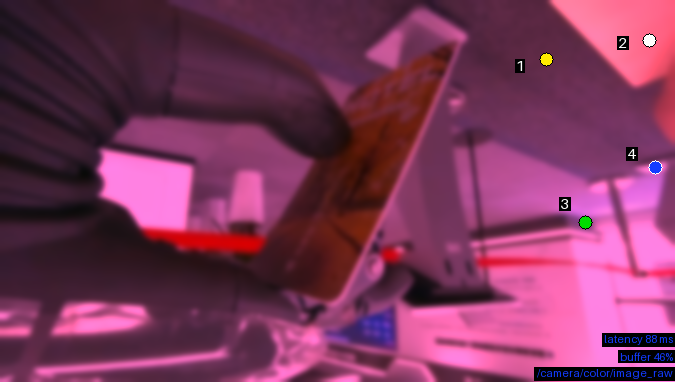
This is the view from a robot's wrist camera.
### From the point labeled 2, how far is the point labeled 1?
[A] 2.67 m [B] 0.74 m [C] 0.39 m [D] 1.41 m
D

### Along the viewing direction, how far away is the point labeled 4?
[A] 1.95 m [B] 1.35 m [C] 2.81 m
C

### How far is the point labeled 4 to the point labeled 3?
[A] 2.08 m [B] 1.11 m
A

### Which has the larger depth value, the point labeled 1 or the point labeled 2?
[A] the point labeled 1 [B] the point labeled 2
A

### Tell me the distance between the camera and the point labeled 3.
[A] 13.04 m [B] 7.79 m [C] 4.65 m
C

